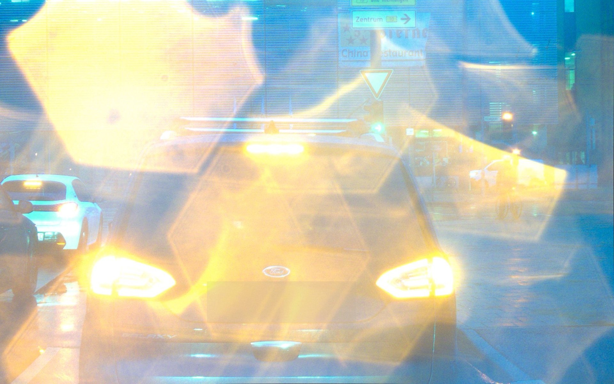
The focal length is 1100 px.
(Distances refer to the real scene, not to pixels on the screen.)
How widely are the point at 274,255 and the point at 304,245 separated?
0.14 metres

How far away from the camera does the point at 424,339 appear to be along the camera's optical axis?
15.7ft

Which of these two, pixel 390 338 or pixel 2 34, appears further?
pixel 2 34

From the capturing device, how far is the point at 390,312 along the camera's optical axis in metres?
4.75

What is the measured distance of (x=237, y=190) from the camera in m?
4.71

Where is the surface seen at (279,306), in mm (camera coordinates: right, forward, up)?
(-112, 4718, -505)

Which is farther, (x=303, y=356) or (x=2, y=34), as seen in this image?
(x=2, y=34)

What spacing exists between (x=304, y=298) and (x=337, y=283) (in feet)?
0.52

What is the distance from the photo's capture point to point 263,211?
4739 mm

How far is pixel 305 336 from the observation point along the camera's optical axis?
4.72 metres

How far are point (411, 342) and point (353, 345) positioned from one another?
0.81 feet

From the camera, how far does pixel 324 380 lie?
15.3ft

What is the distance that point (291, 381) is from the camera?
15.3 ft

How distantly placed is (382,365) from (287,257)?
61 cm

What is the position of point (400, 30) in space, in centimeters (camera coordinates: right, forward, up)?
(235, 2709, 386)

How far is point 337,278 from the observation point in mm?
4714

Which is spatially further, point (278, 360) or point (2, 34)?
point (2, 34)

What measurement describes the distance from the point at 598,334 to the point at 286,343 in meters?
6.04

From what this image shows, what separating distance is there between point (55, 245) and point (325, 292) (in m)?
13.7

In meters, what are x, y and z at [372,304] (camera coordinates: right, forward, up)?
(0.29, 4.70, -0.50)

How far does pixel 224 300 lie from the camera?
469 centimetres
